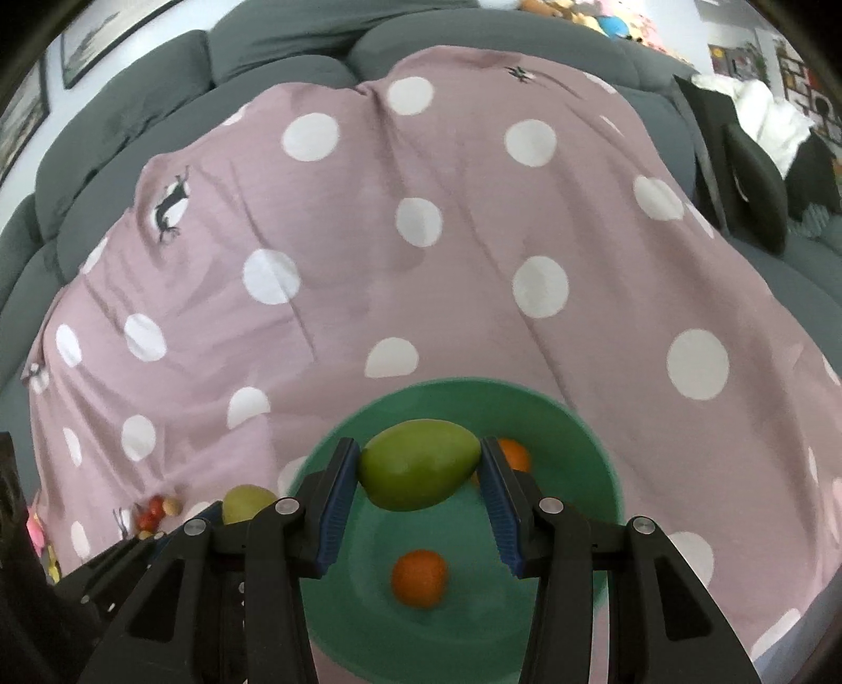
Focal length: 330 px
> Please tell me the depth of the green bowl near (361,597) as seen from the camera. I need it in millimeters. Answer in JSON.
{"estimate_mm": 186}
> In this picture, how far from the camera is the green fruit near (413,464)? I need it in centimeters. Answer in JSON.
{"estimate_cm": 10.3}
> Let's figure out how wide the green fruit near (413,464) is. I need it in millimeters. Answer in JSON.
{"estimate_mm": 44}
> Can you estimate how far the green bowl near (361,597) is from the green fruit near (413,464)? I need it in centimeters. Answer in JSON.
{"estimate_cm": 16.4}
